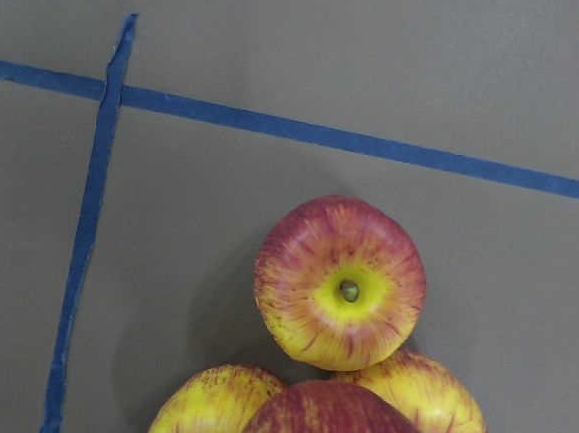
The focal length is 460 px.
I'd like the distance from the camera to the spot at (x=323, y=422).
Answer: 12.7 cm.
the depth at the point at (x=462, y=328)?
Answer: 22.9 cm.
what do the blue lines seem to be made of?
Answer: They look like strips of adhesive tape, probably painter's tape.
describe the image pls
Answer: Four red and yellow apples, some partly cut off at the bottom edge, are grouped on a gray surface marked with two crossing strips of blue tape.
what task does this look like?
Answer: Possibly picking up or piling fruit
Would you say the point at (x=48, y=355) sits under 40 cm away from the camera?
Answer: Yes.
